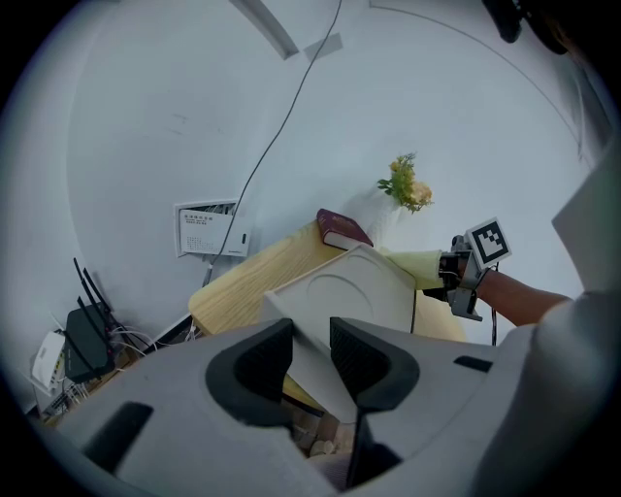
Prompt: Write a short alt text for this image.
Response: Wrist-camera view of a gripper above a wooden table as a second marker-tagged device holds a pale yellow cloth.

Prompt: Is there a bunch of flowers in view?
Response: Yes, there are yellow flowers with green leaves near the wall.

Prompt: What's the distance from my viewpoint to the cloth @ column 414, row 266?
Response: 222 mm

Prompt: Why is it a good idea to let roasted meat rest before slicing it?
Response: Resting lets the juices settle back through the meat, so less is lost when it is cut.

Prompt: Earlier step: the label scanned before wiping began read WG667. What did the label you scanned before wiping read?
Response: WG667

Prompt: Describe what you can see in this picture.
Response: A fisheye view past black gripper jaws shows a wooden table with a white box-like object, a dark red book and yellow flowers, while an arm with a black-and-white marker device reaches in from the right and networking gear sits at the left.

